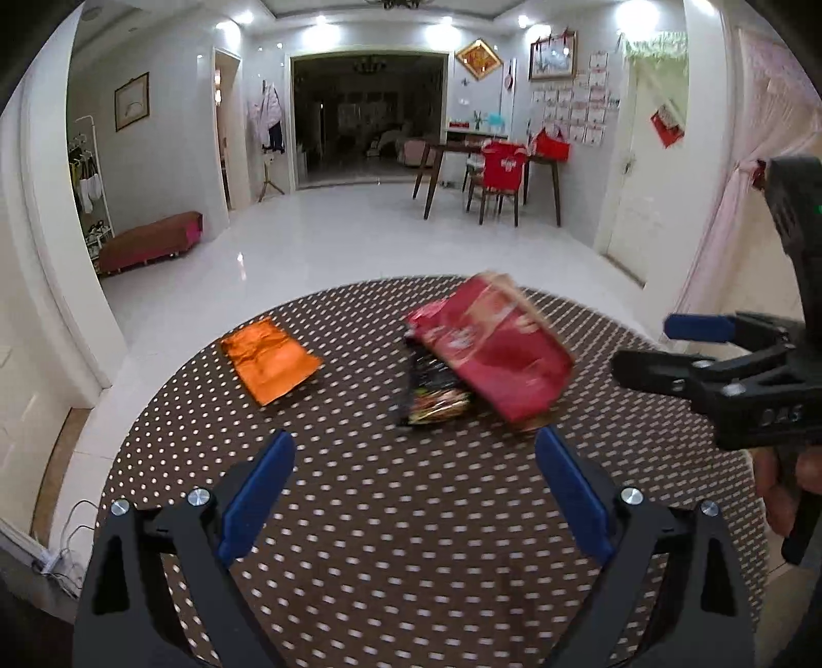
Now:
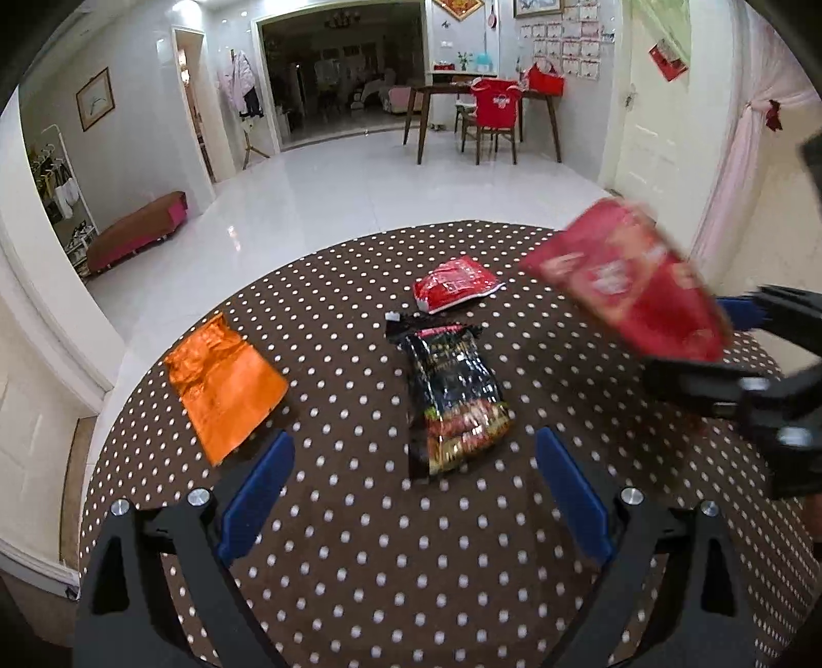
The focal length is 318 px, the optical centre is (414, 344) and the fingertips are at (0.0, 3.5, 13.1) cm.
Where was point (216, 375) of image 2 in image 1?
[265, 355]
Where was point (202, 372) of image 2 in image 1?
[255, 352]
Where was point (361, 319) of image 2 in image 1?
[364, 346]
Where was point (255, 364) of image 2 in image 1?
[298, 351]
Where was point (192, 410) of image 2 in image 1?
[246, 374]
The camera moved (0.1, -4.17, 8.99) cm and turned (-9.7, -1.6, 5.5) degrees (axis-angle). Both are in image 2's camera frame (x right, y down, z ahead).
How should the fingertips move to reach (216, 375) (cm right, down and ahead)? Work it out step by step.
Match in image 1: (265, 355)
Lens distortion: significant, but it mostly cancels in the depth
With the camera's turn undone = (265, 355) rotated by (9.7, 1.6, -5.5) degrees = (274, 315)
Parallax in y = 315 - 375 = -60 px
Pixels from centre = 315 - 344 = -29 px
Depth = (focal length * move down - pixels from centre * move ahead) / parallax = (318 * (-4.17) - (-29) * 8.99) / (-60) = (-1326.06 - (-260.71)) / (-60) = -1065.35 / (-60) = 17.8 cm
Right of the camera ~ -12.9 cm
Down from the camera ~ 2.0 cm
Offset = (right, down, depth) - fingertips = (-12.9, 2.0, 17.8) - (0.0, 3.5, 13.1) = (-12.9, -1.5, 4.7) cm
If I closed now, would that point be between the fingertips? no
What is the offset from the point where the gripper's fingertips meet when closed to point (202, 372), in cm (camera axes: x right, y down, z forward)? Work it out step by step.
Match in image 1: (255, 352)
Lens distortion: too large to triangulate
Estimated depth ~ 17.3 cm
Right of the camera ~ -13.8 cm
Down from the camera ~ 1.8 cm
Offset = (right, down, depth) - fingertips = (-13.8, 1.8, 17.3) - (0.0, 3.5, 13.1) = (-13.8, -1.7, 4.2) cm
If I closed now, would that point be between the fingertips? no
